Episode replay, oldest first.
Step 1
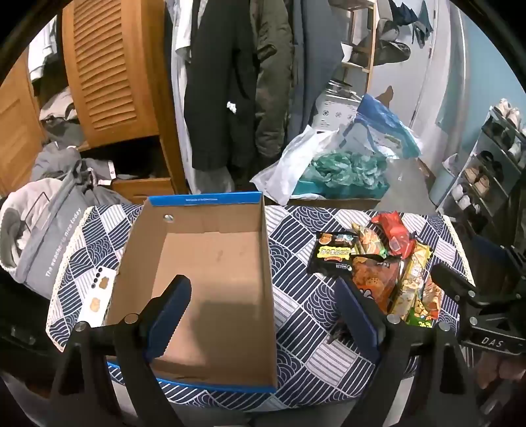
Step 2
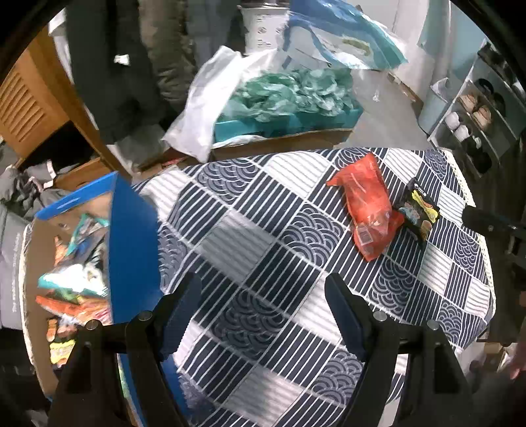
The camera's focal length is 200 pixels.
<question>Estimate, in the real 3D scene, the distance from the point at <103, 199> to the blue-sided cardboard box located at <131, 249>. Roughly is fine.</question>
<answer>9cm</answer>
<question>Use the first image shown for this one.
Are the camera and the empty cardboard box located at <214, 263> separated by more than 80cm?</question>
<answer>nope</answer>
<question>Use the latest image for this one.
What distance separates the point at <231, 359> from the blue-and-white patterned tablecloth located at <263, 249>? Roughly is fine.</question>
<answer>14cm</answer>
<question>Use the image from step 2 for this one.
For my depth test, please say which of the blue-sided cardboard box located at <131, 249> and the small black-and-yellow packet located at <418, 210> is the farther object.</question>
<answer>the small black-and-yellow packet</answer>
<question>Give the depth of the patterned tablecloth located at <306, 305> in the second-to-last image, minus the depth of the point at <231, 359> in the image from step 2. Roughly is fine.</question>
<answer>12cm</answer>
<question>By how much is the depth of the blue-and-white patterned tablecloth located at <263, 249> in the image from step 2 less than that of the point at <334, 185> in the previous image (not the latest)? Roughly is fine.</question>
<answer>26cm</answer>
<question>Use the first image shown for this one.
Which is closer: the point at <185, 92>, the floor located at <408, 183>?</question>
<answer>the point at <185, 92></answer>
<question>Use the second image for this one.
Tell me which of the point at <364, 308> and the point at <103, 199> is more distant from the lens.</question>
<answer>the point at <103, 199></answer>
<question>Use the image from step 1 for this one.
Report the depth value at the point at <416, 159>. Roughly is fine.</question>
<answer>142cm</answer>
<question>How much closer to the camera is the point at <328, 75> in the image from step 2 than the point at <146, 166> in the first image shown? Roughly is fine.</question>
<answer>58cm</answer>
